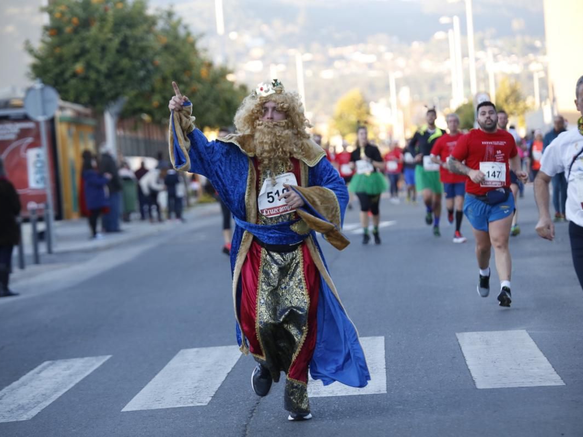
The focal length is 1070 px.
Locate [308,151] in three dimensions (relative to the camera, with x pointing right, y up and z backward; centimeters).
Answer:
(11, 40, -645)

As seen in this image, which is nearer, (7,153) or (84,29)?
(7,153)

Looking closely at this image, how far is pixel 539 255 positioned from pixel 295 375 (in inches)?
339

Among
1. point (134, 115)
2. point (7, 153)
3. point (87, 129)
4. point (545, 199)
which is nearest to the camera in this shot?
point (545, 199)

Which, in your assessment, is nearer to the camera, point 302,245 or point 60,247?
point 302,245

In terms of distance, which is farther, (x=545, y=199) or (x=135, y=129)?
(x=135, y=129)

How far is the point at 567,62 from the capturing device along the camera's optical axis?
48456mm

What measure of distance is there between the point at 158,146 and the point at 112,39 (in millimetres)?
30541

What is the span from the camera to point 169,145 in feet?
20.6

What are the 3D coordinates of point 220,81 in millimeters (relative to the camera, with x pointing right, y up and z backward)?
(-3361, 6477, -50667)

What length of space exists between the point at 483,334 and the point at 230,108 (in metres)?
44.7

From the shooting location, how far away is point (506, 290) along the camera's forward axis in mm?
10013

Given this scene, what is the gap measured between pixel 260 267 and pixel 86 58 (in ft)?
95.7

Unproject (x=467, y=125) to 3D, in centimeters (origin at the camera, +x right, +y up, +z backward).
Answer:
(1221, 645, -7420)

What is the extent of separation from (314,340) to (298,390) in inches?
12.5

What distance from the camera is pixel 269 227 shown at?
21.0ft

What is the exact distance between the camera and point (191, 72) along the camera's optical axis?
40321 millimetres

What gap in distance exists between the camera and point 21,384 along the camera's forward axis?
845cm

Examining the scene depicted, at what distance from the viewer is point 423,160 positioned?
18061 millimetres

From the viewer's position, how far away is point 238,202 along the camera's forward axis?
253 inches

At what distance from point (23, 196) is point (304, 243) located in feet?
68.0

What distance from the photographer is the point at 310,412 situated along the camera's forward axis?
21.0ft

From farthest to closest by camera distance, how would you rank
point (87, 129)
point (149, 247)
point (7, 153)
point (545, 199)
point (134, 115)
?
point (134, 115) > point (87, 129) > point (7, 153) > point (149, 247) > point (545, 199)
